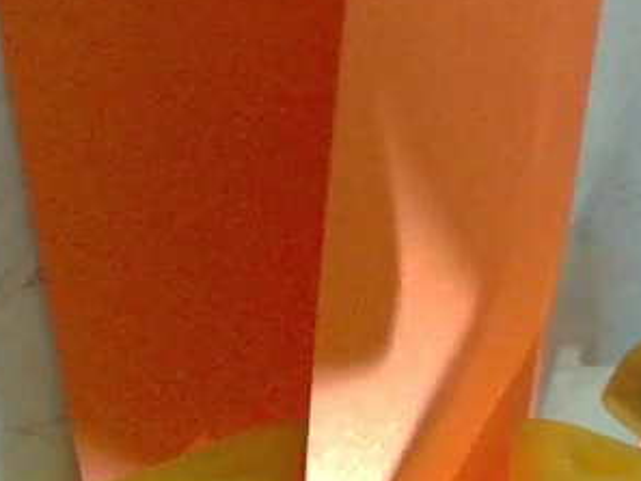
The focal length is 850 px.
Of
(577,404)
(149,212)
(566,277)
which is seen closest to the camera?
(149,212)

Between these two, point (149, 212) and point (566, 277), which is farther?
point (566, 277)

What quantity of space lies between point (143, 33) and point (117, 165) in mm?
13

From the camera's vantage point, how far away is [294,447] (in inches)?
3.39

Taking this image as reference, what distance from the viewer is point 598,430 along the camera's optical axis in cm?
21.6

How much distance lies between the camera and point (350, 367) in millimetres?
89

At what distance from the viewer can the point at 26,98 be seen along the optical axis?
0.07 meters

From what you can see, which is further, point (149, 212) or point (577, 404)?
point (577, 404)

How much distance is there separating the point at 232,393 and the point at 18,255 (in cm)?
3.5

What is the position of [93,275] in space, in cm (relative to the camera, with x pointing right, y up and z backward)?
(-2.2, -0.3, -8.6)

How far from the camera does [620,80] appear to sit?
0.15m

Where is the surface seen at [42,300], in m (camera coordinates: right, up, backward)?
(-0.026, -0.005, -0.085)

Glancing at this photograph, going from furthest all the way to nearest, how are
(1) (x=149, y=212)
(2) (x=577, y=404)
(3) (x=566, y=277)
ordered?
1. (2) (x=577, y=404)
2. (3) (x=566, y=277)
3. (1) (x=149, y=212)

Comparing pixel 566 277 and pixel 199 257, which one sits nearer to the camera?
pixel 199 257

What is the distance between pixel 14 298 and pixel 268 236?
0.093 feet

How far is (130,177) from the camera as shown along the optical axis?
0.277ft

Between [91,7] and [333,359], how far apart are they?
0.04 meters

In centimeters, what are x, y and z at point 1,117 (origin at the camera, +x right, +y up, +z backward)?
(-2.7, 1.1, -7.4)

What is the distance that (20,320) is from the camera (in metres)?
0.08

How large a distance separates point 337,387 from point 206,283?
0.063 ft

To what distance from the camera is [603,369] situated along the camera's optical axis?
202 millimetres

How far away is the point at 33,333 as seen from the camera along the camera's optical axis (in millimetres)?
86

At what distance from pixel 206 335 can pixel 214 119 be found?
0.03 m
